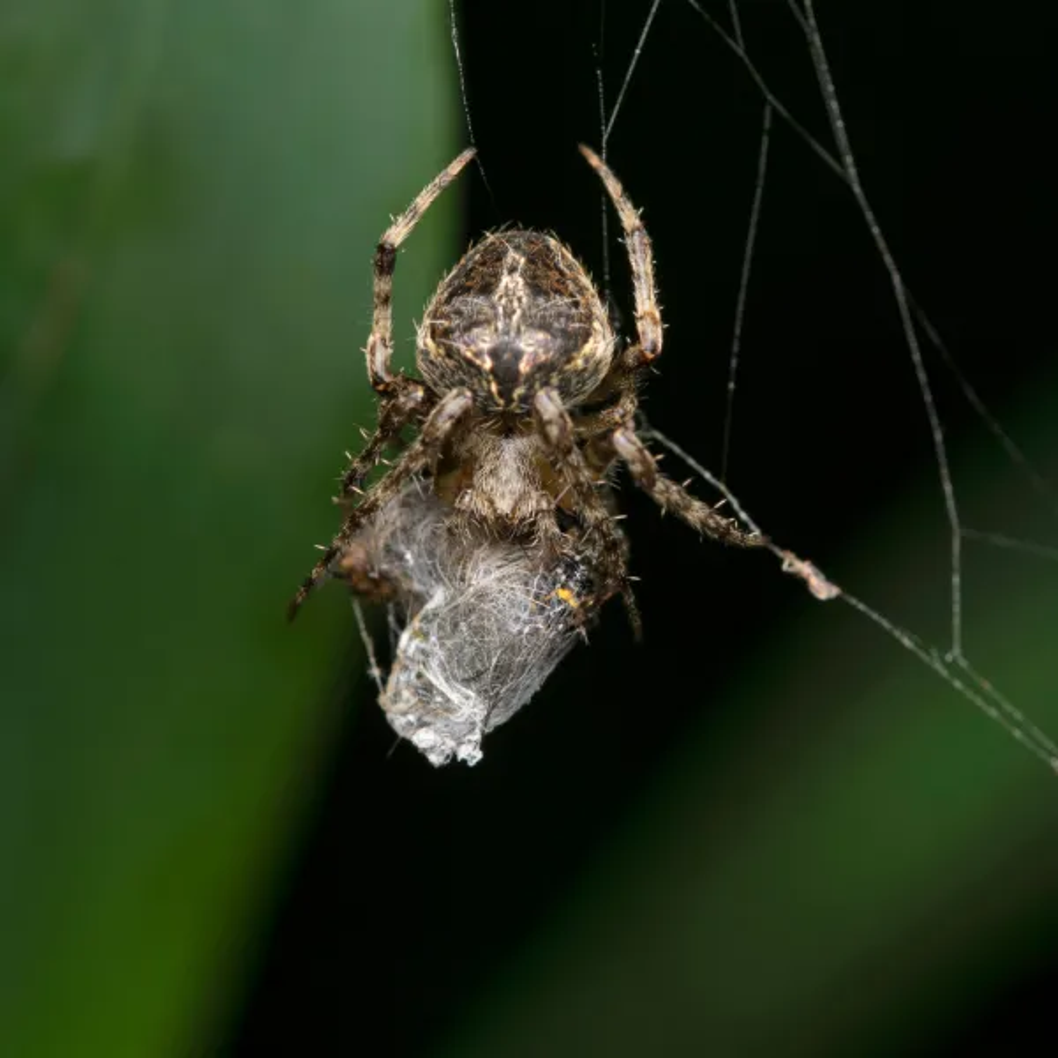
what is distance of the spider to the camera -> 6.7 cm
